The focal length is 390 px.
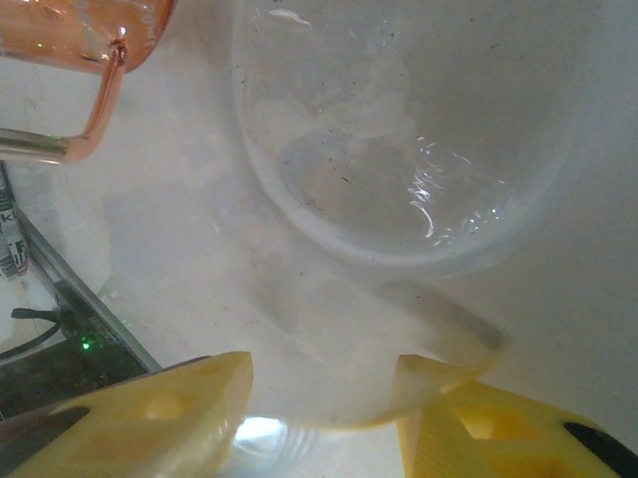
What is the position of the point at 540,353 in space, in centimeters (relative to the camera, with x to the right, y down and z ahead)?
(4.6, 2.3, 7.9)

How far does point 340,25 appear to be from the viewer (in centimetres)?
8.6

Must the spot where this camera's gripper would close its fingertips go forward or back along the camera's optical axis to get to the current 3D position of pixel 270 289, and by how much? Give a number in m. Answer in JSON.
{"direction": "forward", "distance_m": 0.043}

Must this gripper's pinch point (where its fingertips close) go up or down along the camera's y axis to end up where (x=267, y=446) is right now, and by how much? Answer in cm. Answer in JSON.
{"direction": "down", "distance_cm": 6.1}

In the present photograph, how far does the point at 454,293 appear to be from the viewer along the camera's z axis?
0.088 meters

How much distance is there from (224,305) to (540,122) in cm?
13.1

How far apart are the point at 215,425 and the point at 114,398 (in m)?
0.021

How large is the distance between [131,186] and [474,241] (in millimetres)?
165

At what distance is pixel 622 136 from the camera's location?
6.0cm

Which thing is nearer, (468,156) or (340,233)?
(468,156)

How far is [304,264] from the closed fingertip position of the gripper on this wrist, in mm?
37

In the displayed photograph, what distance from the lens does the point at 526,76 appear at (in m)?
0.066

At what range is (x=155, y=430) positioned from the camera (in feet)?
0.199

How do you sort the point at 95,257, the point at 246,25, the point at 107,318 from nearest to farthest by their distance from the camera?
the point at 246,25 < the point at 95,257 < the point at 107,318

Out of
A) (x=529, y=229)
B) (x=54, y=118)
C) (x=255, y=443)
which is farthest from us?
(x=54, y=118)

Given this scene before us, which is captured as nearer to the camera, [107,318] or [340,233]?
[340,233]

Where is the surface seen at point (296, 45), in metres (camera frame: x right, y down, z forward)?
(-0.005, -0.048, 0.096)

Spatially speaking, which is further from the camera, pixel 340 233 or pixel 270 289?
pixel 270 289

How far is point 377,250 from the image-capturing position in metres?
0.099

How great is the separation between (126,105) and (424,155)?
140mm

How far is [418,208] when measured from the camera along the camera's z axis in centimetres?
8.8

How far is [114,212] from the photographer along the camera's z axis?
0.216 meters

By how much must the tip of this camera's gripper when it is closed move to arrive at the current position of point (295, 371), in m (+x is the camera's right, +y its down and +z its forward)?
(-0.009, 0.015, 0.049)

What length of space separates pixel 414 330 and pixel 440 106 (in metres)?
0.054

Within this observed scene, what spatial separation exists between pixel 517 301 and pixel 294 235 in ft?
0.208

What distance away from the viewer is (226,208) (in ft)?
0.457

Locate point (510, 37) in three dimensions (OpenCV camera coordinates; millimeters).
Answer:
(33, -34, 66)
